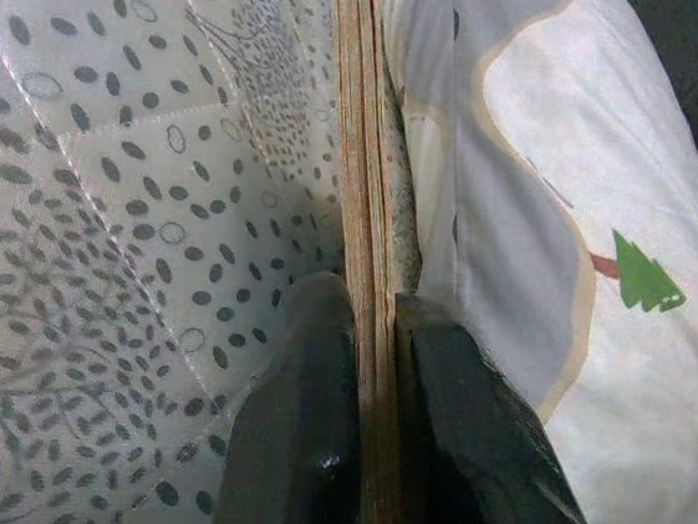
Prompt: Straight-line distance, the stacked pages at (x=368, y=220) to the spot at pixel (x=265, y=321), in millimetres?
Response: Around 107 mm

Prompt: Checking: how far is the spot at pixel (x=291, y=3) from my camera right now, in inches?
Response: Around 11.5 in

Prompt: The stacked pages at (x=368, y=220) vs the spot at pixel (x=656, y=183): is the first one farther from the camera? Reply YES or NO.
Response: NO

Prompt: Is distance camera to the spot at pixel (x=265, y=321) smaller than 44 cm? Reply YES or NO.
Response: YES

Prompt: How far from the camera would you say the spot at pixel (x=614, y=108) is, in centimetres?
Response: Around 29.2 cm

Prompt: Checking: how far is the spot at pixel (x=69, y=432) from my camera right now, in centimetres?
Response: Around 12.4 cm

